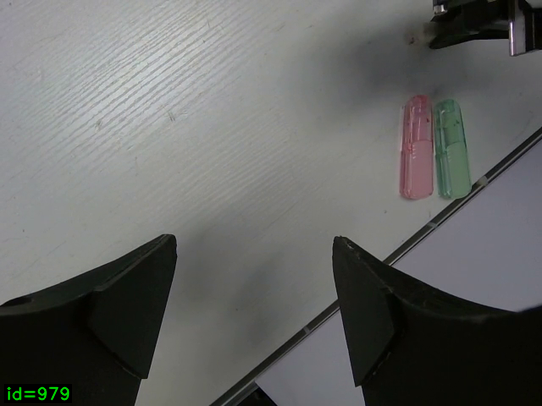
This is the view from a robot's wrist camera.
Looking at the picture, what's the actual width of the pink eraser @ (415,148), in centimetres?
Approximately 2.6cm
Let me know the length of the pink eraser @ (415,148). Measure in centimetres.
Approximately 8.5cm
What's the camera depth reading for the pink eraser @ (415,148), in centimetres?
Approximately 27.4cm
